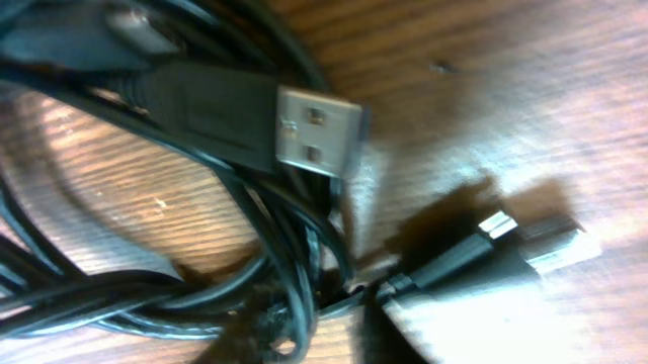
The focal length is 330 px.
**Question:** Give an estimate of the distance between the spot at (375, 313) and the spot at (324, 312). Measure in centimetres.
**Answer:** approx. 3 centimetres

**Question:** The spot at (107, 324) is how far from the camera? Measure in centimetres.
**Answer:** approx. 11 centimetres

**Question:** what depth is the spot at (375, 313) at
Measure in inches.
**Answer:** approx. 3 inches

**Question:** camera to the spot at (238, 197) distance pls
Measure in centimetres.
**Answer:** approx. 9 centimetres

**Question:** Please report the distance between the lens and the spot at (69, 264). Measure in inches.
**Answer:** approx. 4 inches

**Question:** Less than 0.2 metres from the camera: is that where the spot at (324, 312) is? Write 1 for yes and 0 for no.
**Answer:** 1

